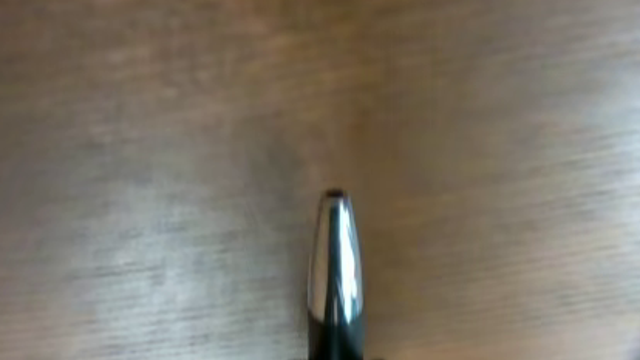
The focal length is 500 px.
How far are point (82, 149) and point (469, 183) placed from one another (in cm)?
5.8

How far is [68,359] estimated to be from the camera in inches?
4.03

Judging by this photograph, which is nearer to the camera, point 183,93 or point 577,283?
point 183,93

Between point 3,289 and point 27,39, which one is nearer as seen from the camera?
point 27,39

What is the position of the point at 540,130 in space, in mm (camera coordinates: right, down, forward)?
(32, -7, 73)

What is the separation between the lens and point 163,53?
67 millimetres

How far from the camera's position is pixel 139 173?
7.7 centimetres

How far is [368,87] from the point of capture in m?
0.069

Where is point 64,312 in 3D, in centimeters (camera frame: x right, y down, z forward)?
(-4.8, 2.5, 9.5)

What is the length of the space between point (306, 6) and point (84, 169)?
41 millimetres

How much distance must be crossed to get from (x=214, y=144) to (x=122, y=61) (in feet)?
0.053

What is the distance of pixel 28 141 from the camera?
74mm

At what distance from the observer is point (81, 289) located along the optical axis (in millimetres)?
91

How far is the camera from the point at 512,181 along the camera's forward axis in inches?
3.06

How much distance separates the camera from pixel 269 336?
0.098 m

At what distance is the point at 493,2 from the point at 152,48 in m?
0.044

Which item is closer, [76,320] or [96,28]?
[96,28]

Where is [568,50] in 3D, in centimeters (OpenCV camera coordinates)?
(3.3, -1.7, 6.6)

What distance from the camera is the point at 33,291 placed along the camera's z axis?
91mm

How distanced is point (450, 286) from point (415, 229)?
0.016 meters
